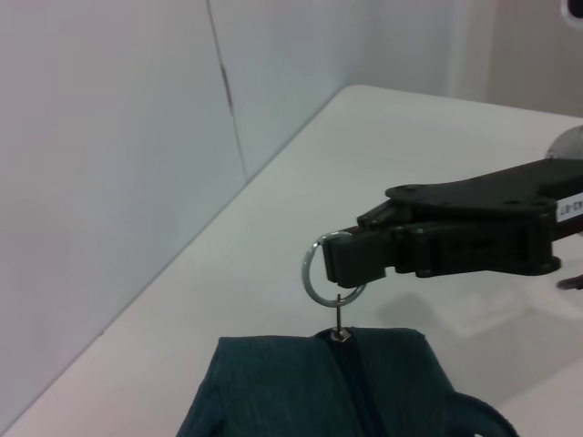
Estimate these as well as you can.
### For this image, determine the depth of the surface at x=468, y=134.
66.3 cm

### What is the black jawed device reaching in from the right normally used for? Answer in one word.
Gripping

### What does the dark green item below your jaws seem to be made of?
It seems to be made of fabric.

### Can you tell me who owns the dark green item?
I can't tell who owns it from the photo.

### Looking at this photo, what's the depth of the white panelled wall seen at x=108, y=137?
44.2 cm

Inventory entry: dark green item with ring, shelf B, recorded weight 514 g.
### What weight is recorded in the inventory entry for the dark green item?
The recorded weight is 514 g.

